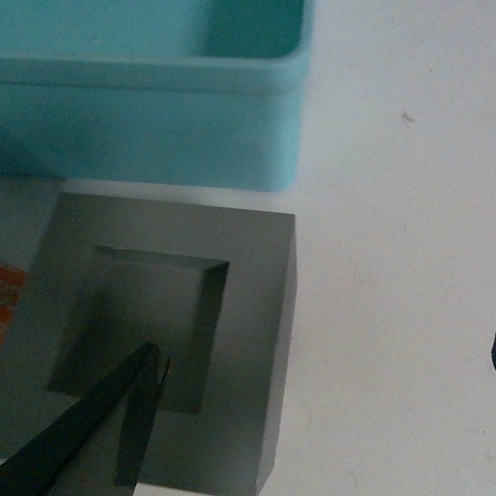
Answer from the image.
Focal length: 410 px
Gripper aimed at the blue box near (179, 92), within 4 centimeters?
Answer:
No.
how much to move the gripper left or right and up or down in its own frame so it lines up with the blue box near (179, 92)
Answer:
4.4 centimeters to the left and 4.5 centimeters up.
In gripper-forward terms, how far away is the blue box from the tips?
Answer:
8.6 centimeters.
